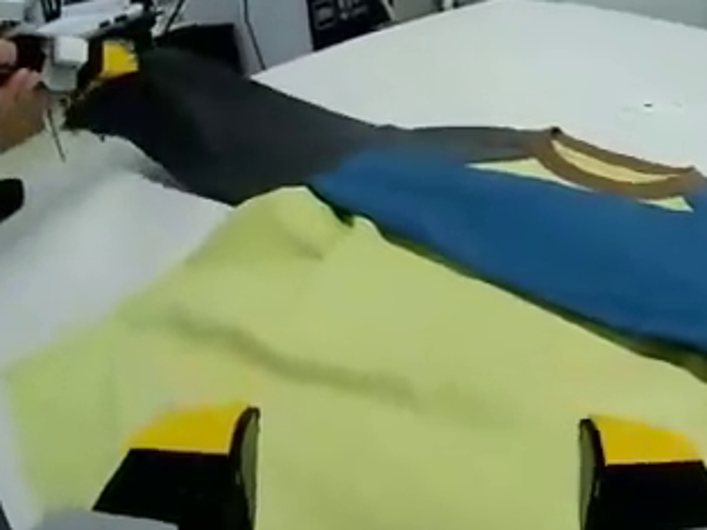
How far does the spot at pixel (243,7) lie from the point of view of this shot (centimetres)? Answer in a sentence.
Looking through the camera, the spot at pixel (243,7) is about 210.7 centimetres away.
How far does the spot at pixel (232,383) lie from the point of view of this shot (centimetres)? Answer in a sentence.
Looking through the camera, the spot at pixel (232,383) is about 21.6 centimetres away.
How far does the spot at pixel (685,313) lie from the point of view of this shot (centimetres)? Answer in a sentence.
Looking through the camera, the spot at pixel (685,313) is about 19.6 centimetres away.
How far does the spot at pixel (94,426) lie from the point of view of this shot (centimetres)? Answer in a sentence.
Looking through the camera, the spot at pixel (94,426) is about 20.0 centimetres away.
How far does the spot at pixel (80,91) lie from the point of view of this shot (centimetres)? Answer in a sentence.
Looking through the camera, the spot at pixel (80,91) is about 33.5 centimetres away.
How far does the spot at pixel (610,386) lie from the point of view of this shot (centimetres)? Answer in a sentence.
Looking through the camera, the spot at pixel (610,386) is about 18.3 centimetres away.
